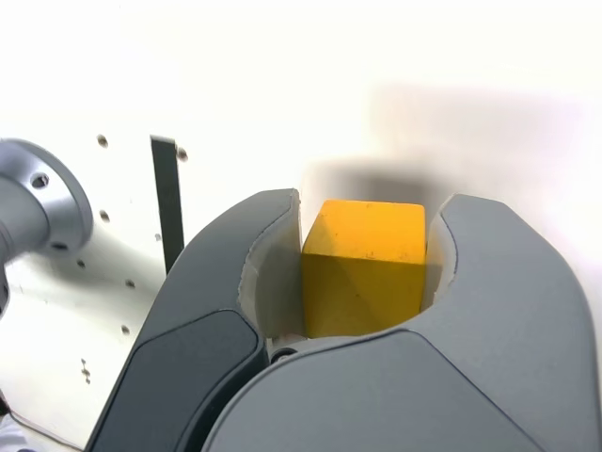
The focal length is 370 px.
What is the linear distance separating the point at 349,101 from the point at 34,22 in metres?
0.211

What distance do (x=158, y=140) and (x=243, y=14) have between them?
103mm

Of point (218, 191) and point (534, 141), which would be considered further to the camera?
point (218, 191)

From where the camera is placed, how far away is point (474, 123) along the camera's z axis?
20.2cm

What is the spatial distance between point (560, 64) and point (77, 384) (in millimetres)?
556

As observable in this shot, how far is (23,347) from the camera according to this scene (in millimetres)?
439

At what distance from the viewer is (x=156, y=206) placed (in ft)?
0.933

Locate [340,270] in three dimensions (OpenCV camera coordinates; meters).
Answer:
(0.013, 0.014, 0.116)

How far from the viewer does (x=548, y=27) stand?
0.174 meters

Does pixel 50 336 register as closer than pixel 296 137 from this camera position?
No

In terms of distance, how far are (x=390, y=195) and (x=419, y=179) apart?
20 millimetres

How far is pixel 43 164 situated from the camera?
0.278 m

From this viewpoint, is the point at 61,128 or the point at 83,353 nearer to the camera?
the point at 61,128

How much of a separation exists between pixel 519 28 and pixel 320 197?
0.457 ft

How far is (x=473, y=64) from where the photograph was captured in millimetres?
189

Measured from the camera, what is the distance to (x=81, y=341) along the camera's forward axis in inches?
15.77

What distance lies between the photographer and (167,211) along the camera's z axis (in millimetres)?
284

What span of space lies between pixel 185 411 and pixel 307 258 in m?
0.066

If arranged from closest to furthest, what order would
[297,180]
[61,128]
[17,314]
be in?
1. [297,180]
2. [61,128]
3. [17,314]

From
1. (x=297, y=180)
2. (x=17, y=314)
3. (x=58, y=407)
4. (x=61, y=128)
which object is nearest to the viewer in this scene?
(x=297, y=180)

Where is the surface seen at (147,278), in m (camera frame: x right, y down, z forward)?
(-0.135, 0.046, 0.326)

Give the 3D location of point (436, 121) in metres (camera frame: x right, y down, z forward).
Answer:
(0.078, -0.060, 0.207)

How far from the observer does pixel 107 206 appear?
0.297 m
